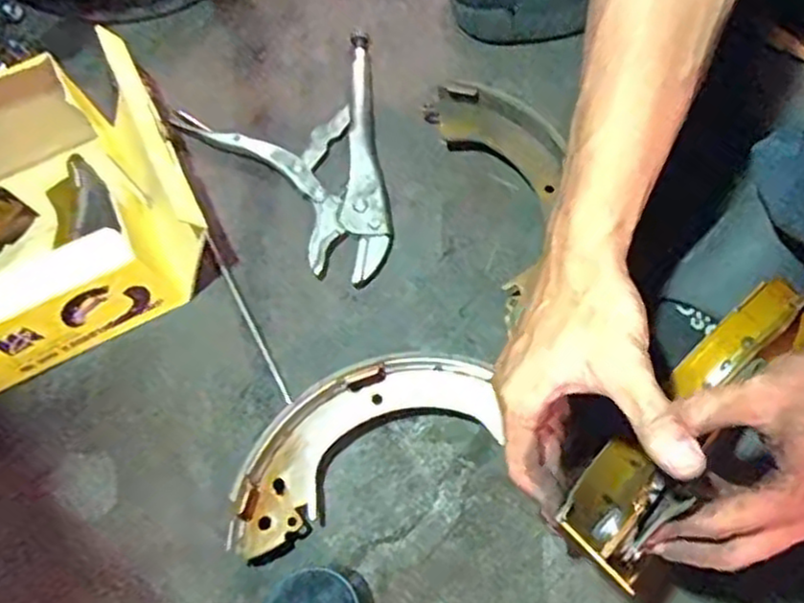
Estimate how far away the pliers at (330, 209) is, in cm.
59.6
